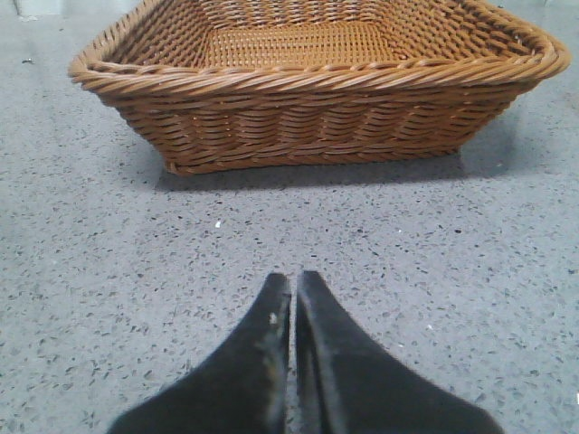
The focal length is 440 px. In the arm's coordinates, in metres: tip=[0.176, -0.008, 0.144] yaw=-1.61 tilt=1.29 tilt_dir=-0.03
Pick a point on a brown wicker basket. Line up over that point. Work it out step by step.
Brown wicker basket: at (317, 99)
Where the gripper would land: (286, 409)
Offset right in the picture ~ 0.013 m
Offset up in the picture ~ 0.121 m
Picture right, in the arm's axes = (cos(yaw), sin(yaw)) = (cos(-1.61), sin(-1.61)) = (-0.039, -0.999)
Picture up, in the arm's axes = (-sin(yaw), cos(yaw)) = (0.999, -0.039)
Move = offset right * picture right + offset up * picture up = 0.013 * (-0.039, -0.999) + 0.121 * (0.999, -0.039) = (0.120, -0.018) m
Target = tip + move = (0.176, -0.008) + (0.120, -0.018) = (0.296, -0.026) m
Length of the move = sqrt(0.120**2 + (-0.018)**2) = 0.121 m
Already lined up (within 0.02 m)? 0.121 >= 0.02, so no
